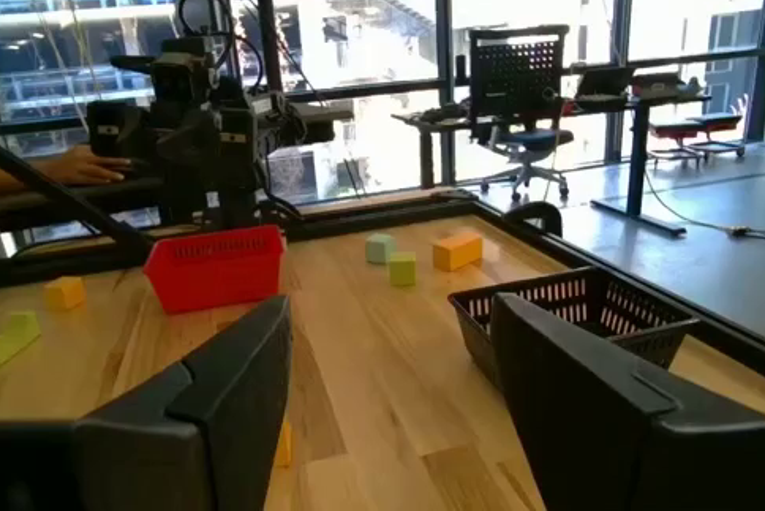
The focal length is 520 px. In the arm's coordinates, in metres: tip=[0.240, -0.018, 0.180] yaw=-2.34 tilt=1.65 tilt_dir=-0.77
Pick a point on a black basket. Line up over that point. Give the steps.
Black basket: pixel (595, 299)
Where the gripper would land: below the picture
Error right in the picture ≈ 0.199 m
Error up in the picture ≈ 0.333 m
Picture right, in the arm's axes = (cos(yaw), sin(yaw)) = (cos(-2.34), sin(-2.34)) = (-0.696, -0.718)
Picture up, in the arm's axes = (-sin(yaw), cos(yaw)) = (0.718, -0.696)
Move = error right × picture right + error up × picture up = 0.199 × (-0.696, -0.718) + 0.333 × (0.718, -0.696) = (0.101, -0.375) m
Target = tip + move = (0.240, -0.018) + (0.101, -0.375) = (0.341, -0.393) m
Length of the move = √(0.101² + (-0.375)²) = 0.388 m
Lined up to begin with (within 0.02 m)? 0.388 ≥ 0.02, so no
